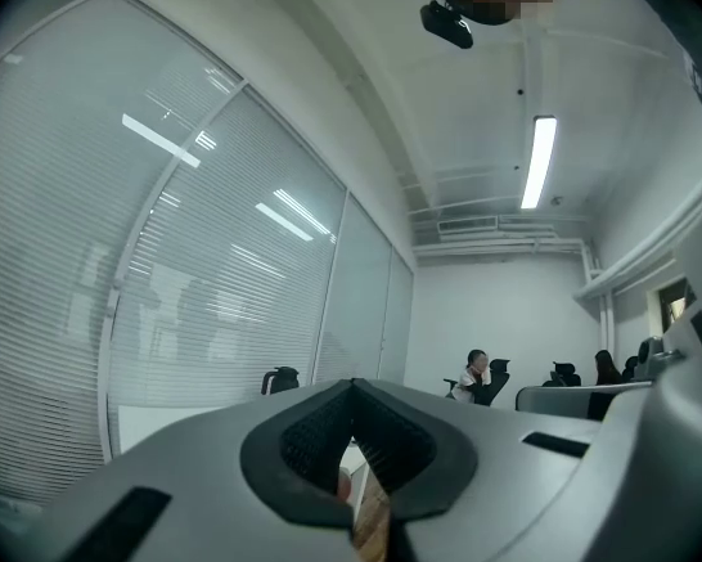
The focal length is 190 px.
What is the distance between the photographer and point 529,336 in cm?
224.6

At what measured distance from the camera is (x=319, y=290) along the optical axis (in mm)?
1319

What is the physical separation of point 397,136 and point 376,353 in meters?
2.743

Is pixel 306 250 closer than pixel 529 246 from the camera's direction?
Yes

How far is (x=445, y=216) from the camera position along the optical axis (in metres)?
3.029

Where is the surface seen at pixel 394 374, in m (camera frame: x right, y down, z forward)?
(0.567, 1.248, 2.392)

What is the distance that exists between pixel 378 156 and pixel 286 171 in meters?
1.662

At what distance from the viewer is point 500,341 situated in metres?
2.400

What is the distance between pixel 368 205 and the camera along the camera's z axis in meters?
1.936

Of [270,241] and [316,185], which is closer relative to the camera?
[270,241]

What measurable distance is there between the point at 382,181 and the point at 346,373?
2.211 meters

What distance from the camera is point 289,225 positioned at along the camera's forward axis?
3.660 feet

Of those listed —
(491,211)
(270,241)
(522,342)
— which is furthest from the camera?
(491,211)

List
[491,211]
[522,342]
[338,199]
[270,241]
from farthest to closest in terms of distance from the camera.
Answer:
[491,211]
[522,342]
[338,199]
[270,241]

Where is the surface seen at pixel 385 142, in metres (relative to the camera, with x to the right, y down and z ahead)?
(0.464, -1.920, 2.316)

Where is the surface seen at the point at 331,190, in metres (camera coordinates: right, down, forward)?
(-0.159, -0.712, 1.446)

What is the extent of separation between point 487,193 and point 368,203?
6.863ft

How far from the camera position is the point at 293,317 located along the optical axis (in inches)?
44.23

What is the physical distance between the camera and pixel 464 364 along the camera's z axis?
2.495 meters

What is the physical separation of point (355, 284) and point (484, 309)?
7.536 ft

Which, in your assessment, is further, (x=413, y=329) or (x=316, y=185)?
(x=413, y=329)

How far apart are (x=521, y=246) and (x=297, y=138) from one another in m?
3.292

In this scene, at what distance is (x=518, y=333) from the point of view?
91.49 inches
